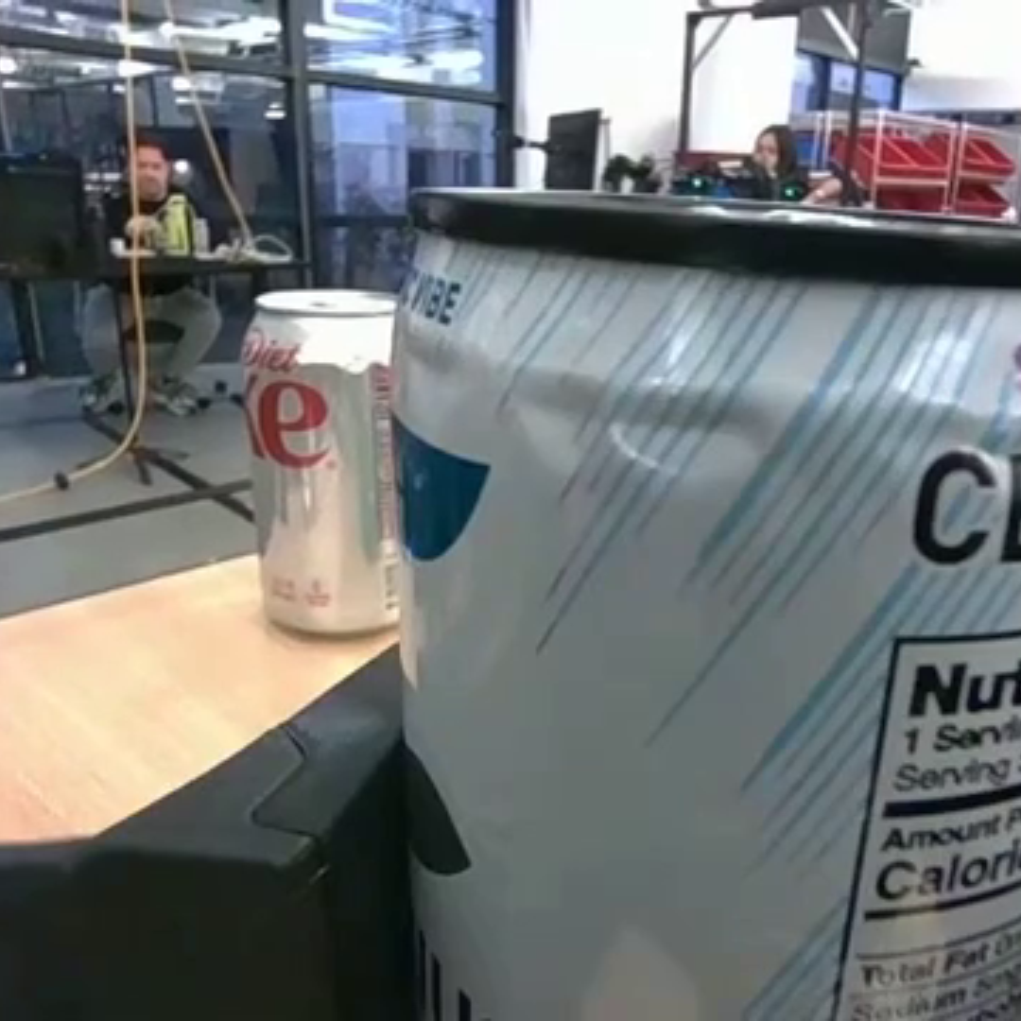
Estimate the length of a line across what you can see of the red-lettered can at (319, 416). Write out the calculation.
Real span: about 12.0 cm
Edge pixels: (318, 292), (322, 630)
Apparent span = sqrt((322 - 318)^2 + (630 - 292)^2) = 338 px
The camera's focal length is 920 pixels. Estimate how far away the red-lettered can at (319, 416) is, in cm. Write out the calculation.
Depth = focal length * real span / apparent span = 920 * 12.0 / 338 = 32.7 cm
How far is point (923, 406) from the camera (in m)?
0.05
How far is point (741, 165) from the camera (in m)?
3.68
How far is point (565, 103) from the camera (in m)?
4.31
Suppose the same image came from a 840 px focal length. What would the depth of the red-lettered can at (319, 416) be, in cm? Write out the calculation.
Depth = focal length * real span / apparent span = 840 * 12.0 / 338 = 29.8 cm
